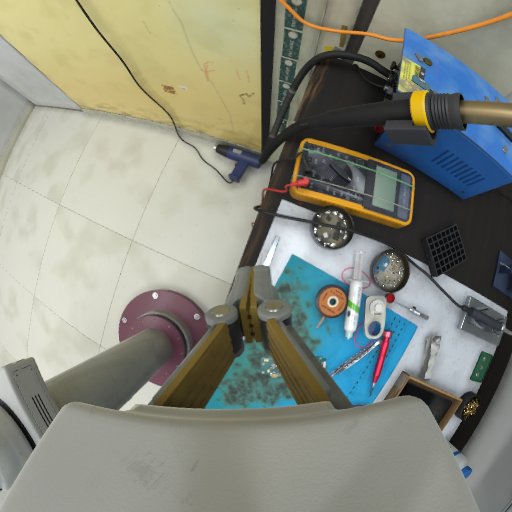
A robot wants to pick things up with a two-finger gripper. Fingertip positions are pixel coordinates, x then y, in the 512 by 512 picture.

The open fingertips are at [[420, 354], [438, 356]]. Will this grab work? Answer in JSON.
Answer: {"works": true}

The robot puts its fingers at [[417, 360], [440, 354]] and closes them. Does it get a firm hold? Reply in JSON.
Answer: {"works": true}

